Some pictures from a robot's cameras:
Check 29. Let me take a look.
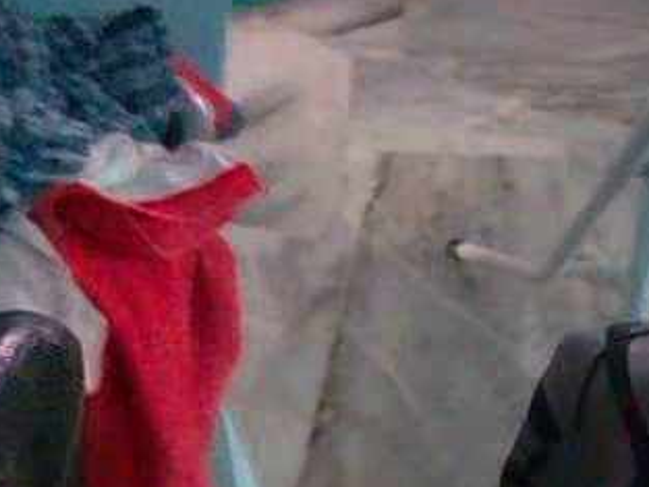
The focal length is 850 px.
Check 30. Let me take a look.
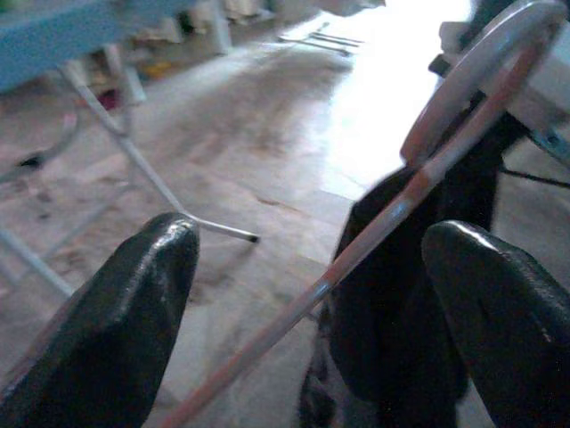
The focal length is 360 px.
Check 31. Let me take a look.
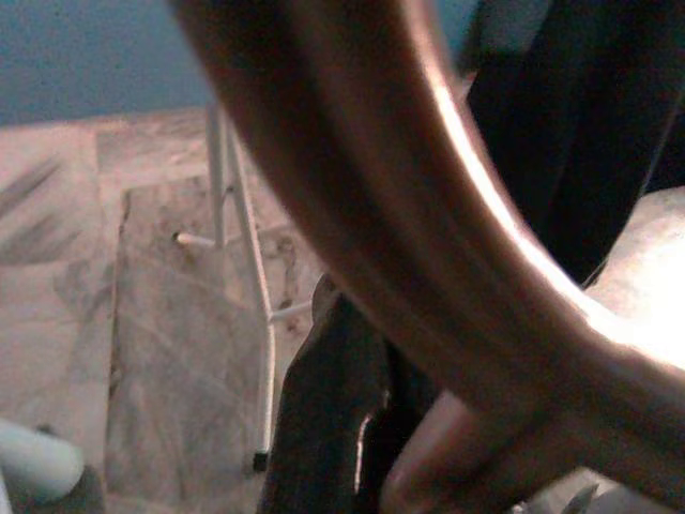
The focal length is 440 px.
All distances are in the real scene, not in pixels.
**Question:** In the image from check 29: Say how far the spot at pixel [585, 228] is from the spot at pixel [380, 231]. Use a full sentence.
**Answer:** The Euclidean distance from the spot at pixel [585, 228] to the spot at pixel [380, 231] measures 45.2 centimeters.

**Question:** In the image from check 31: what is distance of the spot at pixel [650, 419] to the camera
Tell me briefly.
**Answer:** The spot at pixel [650, 419] sits 4.9 centimeters from the camera.

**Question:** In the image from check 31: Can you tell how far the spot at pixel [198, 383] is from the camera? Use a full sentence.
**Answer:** From the lens, the spot at pixel [198, 383] is about 83.1 centimeters away.

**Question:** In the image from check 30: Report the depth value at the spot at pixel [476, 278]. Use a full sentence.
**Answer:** The z-distance from the camera to the spot at pixel [476, 278] is 7.9 centimeters.

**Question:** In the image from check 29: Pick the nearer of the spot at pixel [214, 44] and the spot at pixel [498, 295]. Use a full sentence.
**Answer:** Comparing how far the spot at pixel [214, 44] and the spot at pixel [498, 295] are from the camera, the nearer is the spot at pixel [214, 44].

